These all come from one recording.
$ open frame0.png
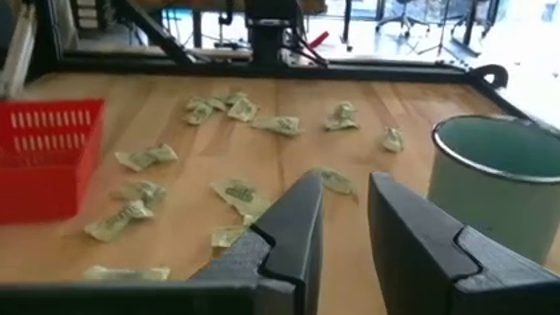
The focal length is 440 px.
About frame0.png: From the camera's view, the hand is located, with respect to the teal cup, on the left.
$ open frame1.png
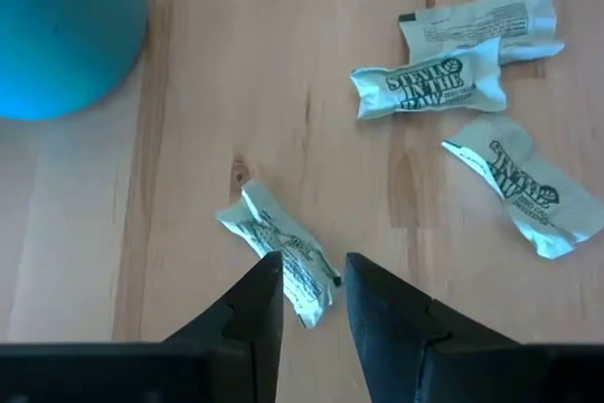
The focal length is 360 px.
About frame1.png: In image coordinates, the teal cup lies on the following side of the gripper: left.
